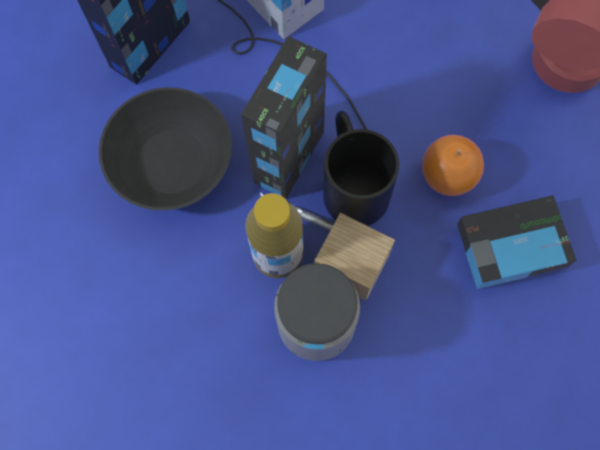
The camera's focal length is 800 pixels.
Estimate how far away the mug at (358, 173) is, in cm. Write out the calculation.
Physical span ≈ 8.5 cm
Edge pixels: (348, 216), (370, 130)
Apparent span = √((370 − 348)² + (216 − 130)²) = 89 px
Depth = focal length × physical span ÷ apparent span = 800 × 8.5 ÷ 89 = 76.4 cm
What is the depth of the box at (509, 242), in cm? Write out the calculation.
Physical span ≈ 9.9 cm
Edge pixels: (466, 253), (565, 229)
Apparent span = √((565 − 466)² + (253 − 229)²) = 102 px
Depth = focal length × physical span ÷ apparent span = 800 × 9.9 ÷ 102 = 77.6 cm
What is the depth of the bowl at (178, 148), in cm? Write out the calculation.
Physical span ≈ 13.2 cm
Edge pixels: (98, 148), (231, 148)
Apparent span = 231 − 98 = 133 px
Depth = focal length × physical span ÷ apparent span = 800 × 13.2 ÷ 133 = 79.4 cm
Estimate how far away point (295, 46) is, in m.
0.69
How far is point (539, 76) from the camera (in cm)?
85.8
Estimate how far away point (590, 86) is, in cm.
84.8
